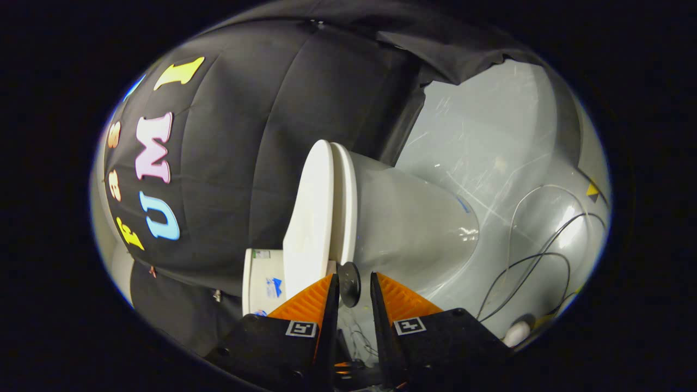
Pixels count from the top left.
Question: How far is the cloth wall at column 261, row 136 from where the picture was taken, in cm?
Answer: 57.0 centimeters

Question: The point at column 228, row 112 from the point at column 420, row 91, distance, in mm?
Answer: 828 millimeters

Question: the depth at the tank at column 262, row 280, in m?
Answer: 0.399 meters

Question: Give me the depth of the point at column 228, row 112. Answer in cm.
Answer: 46.1 centimeters

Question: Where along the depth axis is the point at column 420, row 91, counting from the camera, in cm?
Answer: 63.5 centimeters

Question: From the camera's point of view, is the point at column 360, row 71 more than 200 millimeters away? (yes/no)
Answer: Yes

